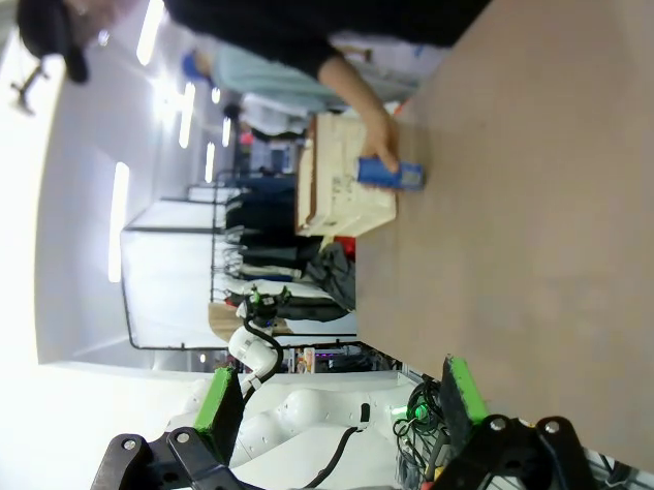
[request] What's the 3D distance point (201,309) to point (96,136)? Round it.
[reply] Best guess: 171 cm.
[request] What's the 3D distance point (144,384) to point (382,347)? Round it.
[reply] Best guess: 140 cm.
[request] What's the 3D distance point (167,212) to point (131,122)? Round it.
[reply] Best guess: 127 cm.
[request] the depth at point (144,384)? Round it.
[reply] It's roughly 170 cm from the lens.
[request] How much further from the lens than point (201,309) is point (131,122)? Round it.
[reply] I'd say 85 cm.
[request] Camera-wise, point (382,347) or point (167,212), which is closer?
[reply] Pretty sure it's point (382,347).
